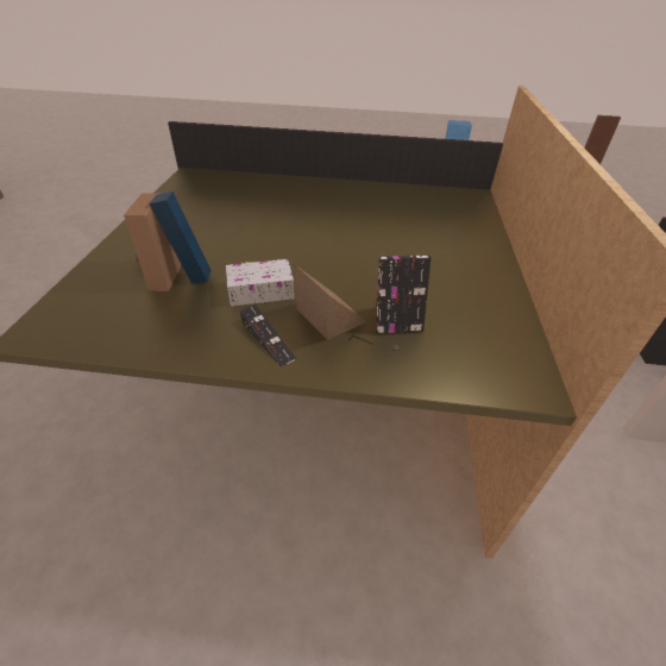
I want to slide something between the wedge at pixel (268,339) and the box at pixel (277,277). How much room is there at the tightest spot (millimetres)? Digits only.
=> 48
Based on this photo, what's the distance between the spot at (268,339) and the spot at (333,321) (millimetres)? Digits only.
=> 149
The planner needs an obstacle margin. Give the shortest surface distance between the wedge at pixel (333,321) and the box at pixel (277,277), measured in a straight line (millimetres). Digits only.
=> 38
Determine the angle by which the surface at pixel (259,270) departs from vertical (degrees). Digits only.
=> 90
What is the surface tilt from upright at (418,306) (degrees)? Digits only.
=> 15
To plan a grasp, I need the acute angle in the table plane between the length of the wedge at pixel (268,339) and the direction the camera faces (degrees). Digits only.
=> 37
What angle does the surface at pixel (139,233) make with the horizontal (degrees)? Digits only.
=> 90
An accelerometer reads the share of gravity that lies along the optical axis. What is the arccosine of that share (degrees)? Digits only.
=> 48
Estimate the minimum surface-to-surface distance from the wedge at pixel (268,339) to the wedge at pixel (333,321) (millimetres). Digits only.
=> 89
